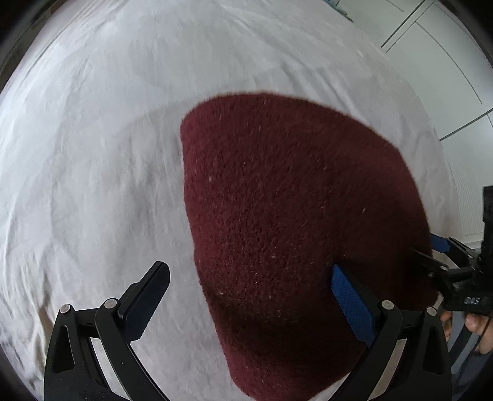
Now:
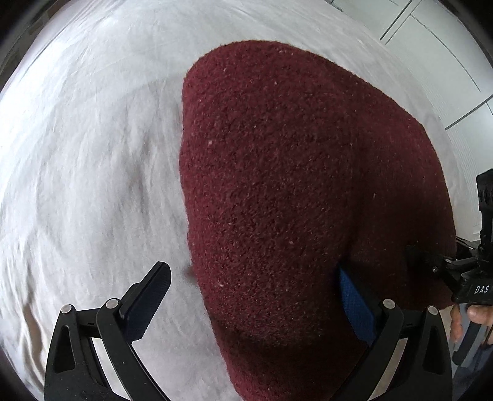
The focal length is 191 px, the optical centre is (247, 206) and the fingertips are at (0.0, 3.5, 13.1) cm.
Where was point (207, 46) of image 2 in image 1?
[205, 69]
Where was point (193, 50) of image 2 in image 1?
[192, 73]
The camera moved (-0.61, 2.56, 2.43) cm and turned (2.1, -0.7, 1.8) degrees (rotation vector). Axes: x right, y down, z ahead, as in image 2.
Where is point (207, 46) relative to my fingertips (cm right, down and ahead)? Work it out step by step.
Match in image 1: (205, 69)
Lens distortion: too large to triangulate
Depth ≈ 14.5 cm
Right of the camera ≈ -4.2 cm
Down from the camera ≈ -16.9 cm
From the fingertips = (right, down, depth) − fingertips = (-4.2, -16.9, 14.5) − (0.0, 3.5, 13.1) = (-4.2, -20.4, 1.4) cm
Between the fingers? no
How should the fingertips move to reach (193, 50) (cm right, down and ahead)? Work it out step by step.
Match in image 1: (192, 73)
Lens distortion: too large to triangulate
Depth ≈ 13.8 cm
Right of the camera ≈ -5.5 cm
Down from the camera ≈ -15.8 cm
From the fingertips = (right, down, depth) − fingertips = (-5.5, -15.8, 13.8) − (0.0, 3.5, 13.1) = (-5.5, -19.3, 0.7) cm
Between the fingers? no
